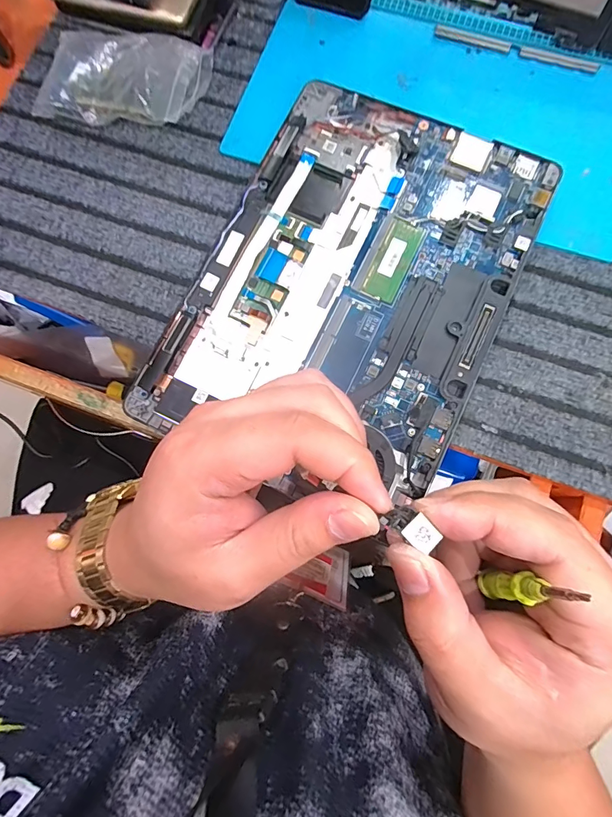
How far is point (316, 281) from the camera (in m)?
0.326
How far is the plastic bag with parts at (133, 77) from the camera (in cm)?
37.5
